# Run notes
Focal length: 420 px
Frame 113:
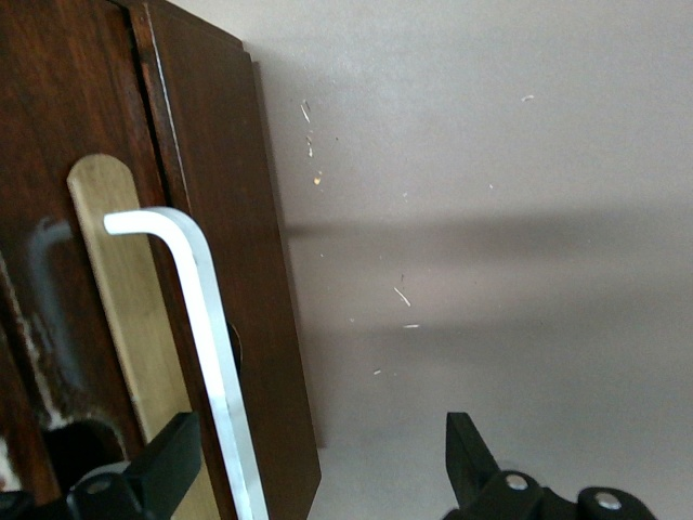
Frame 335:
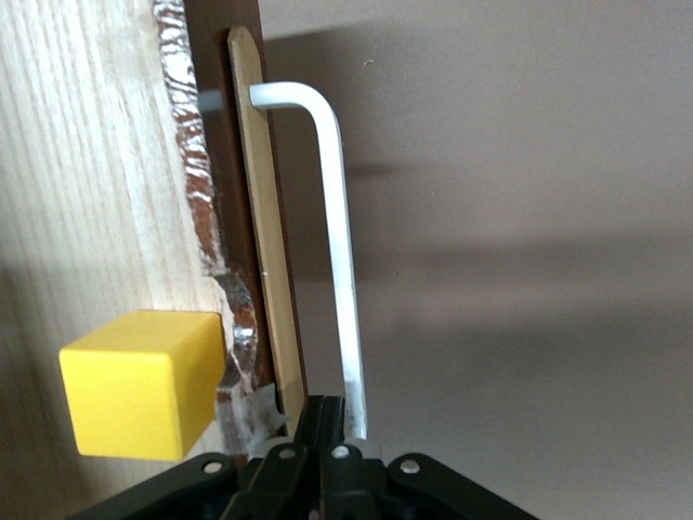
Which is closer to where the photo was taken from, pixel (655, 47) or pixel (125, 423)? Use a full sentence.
Of pixel (655, 47) and pixel (125, 423), the one in front from the camera's view is pixel (125, 423).

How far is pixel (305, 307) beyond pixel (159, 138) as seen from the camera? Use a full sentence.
Compared with pixel (159, 138), pixel (305, 307) is farther from the lens by 15.5 cm.

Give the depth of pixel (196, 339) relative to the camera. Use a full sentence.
The z-distance from the camera to pixel (196, 339) is 17.4 cm.

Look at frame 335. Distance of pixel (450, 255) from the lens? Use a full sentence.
The scene depth at pixel (450, 255) is 30.3 cm.

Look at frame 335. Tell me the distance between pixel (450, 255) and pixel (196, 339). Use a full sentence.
The distance from pixel (450, 255) to pixel (196, 339) is 19.2 cm.

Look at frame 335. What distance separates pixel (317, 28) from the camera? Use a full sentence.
The camera sees pixel (317, 28) at a depth of 28.1 cm.

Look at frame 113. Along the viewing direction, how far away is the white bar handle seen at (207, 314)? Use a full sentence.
The camera sees the white bar handle seen at (207, 314) at a depth of 15.1 cm.

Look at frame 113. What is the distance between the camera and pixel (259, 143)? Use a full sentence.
The estimated depth of pixel (259, 143) from the camera is 27.5 cm.

